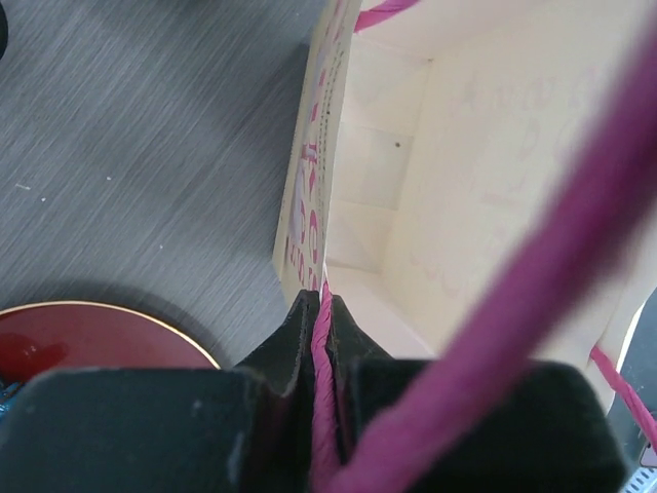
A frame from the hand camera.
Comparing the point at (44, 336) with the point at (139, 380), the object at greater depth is the point at (44, 336).
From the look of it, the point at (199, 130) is 14.0 inches from the camera.
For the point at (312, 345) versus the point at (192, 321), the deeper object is the point at (192, 321).
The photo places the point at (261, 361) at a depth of 3.3 inches.
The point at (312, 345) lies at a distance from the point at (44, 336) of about 14.2 inches.
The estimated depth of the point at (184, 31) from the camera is 13.3 inches.
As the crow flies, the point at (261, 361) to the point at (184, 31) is 13.6 inches.
